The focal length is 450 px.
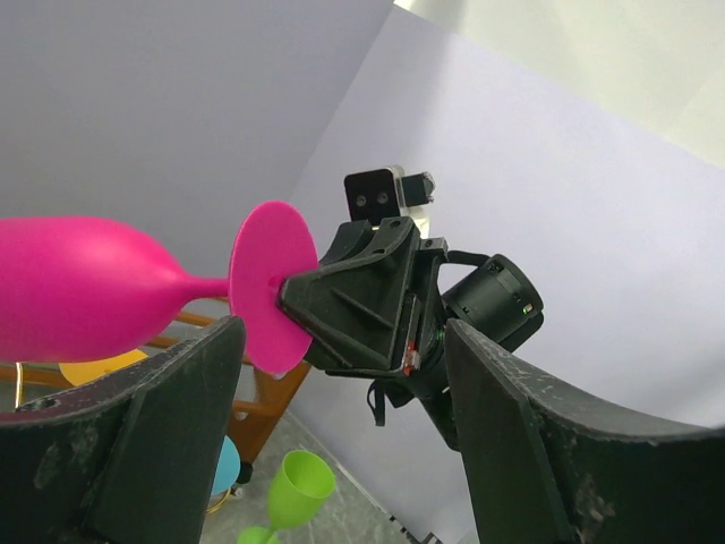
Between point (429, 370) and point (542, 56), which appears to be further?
point (542, 56)

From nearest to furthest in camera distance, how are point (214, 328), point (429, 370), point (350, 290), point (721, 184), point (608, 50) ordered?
point (214, 328) → point (350, 290) → point (429, 370) → point (721, 184) → point (608, 50)

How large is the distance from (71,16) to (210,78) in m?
0.218

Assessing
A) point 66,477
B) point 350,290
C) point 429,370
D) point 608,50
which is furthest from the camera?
point 608,50

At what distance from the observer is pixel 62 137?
64.7 cm

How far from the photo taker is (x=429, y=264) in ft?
0.934

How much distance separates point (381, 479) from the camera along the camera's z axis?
94.4 cm

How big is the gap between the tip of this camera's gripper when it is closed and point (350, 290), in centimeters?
8.3

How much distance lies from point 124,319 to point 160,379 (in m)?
0.115

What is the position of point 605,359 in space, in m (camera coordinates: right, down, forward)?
(0.434, 0.151, 0.782)

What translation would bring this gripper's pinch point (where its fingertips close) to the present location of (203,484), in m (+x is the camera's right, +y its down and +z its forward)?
(-0.043, 0.036, -0.034)

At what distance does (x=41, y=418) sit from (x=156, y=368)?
31 millimetres

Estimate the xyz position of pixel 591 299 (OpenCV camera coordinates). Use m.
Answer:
(0.414, 0.044, 0.792)

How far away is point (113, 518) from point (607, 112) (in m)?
0.921

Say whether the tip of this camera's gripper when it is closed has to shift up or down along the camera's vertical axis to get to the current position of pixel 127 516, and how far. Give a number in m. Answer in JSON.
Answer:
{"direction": "down", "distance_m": 0.025}

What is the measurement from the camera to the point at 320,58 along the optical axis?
0.898 m

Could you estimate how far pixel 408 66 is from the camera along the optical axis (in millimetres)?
940

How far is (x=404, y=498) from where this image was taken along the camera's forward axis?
0.918 metres

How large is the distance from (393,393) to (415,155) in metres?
0.684

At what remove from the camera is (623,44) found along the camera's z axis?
2.613 feet

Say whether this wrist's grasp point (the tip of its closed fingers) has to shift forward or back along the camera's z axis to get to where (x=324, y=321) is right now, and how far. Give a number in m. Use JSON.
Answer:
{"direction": "forward", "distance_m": 0.062}

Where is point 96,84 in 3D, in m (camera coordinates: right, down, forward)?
(-0.386, -0.278, 0.639)

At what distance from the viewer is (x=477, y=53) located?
34.53 inches

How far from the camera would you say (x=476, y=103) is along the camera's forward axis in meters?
0.879

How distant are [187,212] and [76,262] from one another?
29.60 inches

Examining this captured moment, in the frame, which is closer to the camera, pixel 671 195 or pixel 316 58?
pixel 671 195

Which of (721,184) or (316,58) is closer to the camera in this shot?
(721,184)
